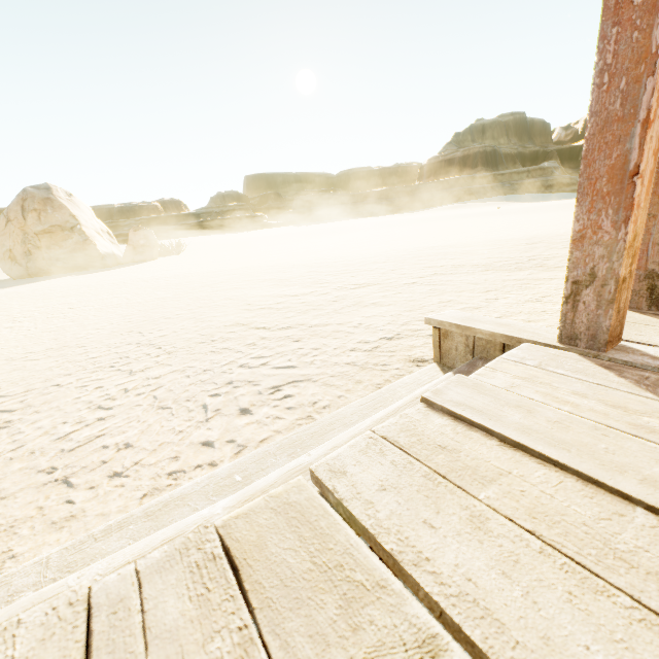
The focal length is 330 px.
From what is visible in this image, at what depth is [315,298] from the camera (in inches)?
187

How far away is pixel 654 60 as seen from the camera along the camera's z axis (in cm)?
101

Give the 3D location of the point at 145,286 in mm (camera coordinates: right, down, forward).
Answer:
(-4327, -1006, 7758)

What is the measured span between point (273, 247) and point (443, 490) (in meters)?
16.8

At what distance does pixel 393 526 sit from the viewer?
27.0 inches

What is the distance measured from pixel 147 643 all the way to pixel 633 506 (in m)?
0.94

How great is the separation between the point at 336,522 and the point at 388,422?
377mm

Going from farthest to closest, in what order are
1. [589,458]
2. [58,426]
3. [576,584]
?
[58,426], [589,458], [576,584]

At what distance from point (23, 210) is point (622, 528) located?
20.1 m

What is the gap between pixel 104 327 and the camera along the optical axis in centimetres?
437

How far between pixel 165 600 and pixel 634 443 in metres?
1.11

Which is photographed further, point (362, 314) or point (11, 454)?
point (362, 314)

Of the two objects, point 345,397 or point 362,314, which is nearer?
point 345,397

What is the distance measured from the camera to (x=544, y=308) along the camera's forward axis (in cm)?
326

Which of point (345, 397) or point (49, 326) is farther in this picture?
point (49, 326)

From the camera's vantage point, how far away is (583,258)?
50.7 inches

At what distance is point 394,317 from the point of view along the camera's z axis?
3480 millimetres

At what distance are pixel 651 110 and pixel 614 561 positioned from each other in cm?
130

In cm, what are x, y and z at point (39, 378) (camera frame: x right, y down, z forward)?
(-253, 43, 288)

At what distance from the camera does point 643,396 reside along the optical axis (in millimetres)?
1019

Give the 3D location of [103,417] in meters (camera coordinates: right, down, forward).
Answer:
(-1.45, 0.56, 2.11)

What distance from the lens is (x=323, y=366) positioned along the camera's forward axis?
2.51 metres

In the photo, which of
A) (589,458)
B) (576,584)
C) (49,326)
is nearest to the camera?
(576,584)
